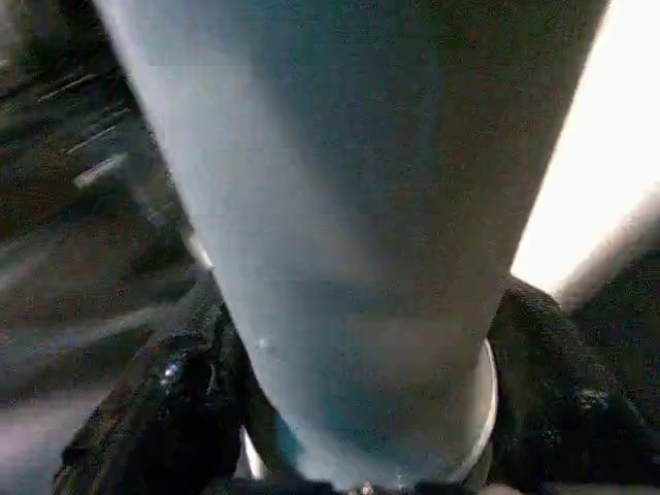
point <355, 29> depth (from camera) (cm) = 3.4
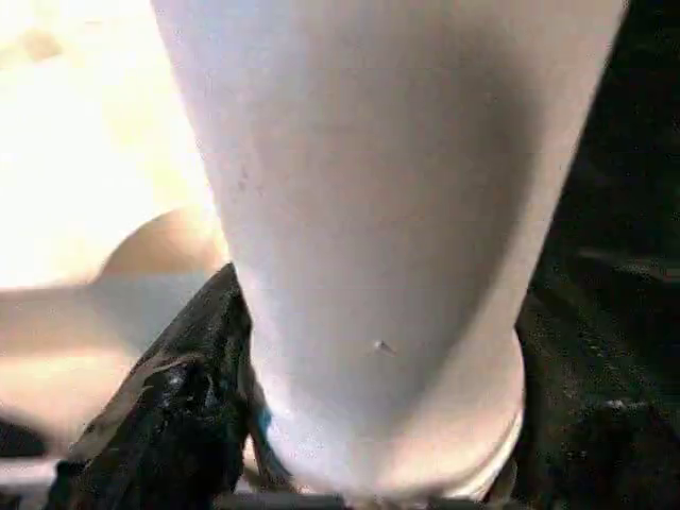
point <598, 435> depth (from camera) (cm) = 6.4
